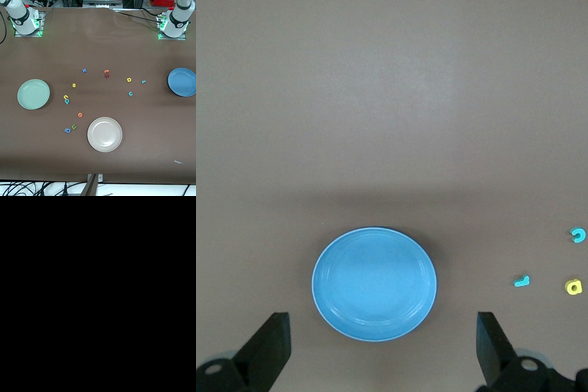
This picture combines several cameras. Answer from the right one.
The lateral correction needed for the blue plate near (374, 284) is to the left.
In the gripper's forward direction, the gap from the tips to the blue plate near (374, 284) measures 35 cm.
